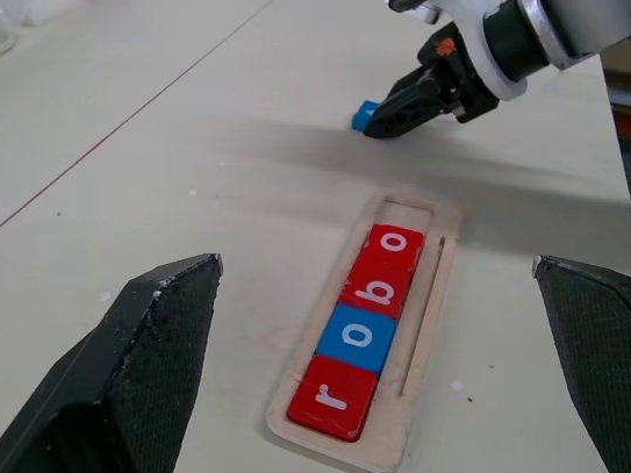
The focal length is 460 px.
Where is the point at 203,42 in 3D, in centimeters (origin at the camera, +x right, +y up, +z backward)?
(-11.3, 19.6, -46.7)

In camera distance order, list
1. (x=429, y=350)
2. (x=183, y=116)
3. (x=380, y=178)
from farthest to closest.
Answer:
(x=183, y=116), (x=380, y=178), (x=429, y=350)

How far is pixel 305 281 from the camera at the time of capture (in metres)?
0.241

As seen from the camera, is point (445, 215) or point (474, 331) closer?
point (474, 331)

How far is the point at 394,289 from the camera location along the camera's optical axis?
23.5 cm

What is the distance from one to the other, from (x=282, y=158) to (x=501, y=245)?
0.156 meters

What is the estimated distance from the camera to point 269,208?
28.3 cm

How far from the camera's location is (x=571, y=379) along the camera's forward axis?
8.5cm

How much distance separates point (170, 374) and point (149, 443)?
1.1cm

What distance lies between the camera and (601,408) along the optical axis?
0.246 feet

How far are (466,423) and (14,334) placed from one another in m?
0.210

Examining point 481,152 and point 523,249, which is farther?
point 481,152

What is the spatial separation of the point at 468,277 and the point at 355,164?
4.60 inches

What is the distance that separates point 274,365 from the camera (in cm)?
20.6

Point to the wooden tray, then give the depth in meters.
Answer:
(424, 341), 0.217 meters

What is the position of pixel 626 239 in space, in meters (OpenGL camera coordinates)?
(0.191, -0.002, -0.272)

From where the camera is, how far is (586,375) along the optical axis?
8.0 centimetres

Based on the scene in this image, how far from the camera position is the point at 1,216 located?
280mm
